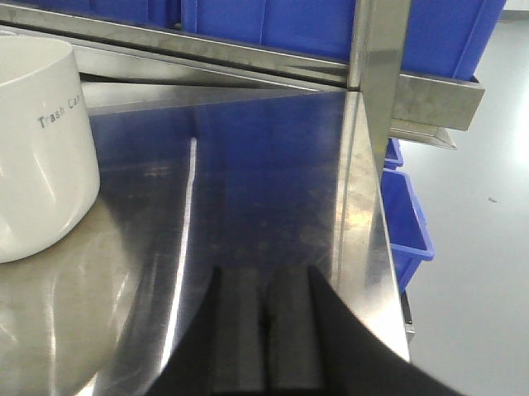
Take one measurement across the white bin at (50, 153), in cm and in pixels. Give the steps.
Real size ~ 14.9 cm
Edge pixels: (50, 38), (50, 246)
Apparent size = 246 - 38 = 208 px
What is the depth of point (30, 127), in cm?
24.1
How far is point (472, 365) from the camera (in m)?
1.11
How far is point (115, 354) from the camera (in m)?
0.22
